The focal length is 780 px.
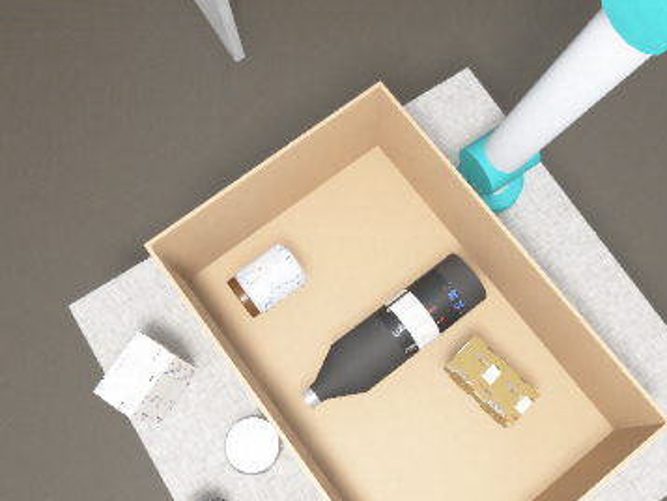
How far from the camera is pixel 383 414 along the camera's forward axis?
1194mm

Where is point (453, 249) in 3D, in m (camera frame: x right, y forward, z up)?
(0.195, 1.257, 0.001)

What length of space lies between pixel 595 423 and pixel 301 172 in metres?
0.588

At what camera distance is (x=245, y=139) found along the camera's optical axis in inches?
90.18

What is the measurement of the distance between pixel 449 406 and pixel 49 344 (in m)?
1.348

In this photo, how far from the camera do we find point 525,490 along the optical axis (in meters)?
1.156

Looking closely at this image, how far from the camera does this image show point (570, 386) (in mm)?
1192

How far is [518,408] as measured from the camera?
111.0 cm

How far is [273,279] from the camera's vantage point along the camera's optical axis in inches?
46.44

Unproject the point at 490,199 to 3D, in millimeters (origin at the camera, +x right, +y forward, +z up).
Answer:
(254, 1243, 83)

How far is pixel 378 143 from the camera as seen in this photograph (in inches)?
51.02

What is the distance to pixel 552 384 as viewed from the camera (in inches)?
47.02

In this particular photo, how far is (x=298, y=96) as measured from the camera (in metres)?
2.321

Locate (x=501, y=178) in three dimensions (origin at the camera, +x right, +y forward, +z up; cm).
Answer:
(25.0, 113.7, 10.6)
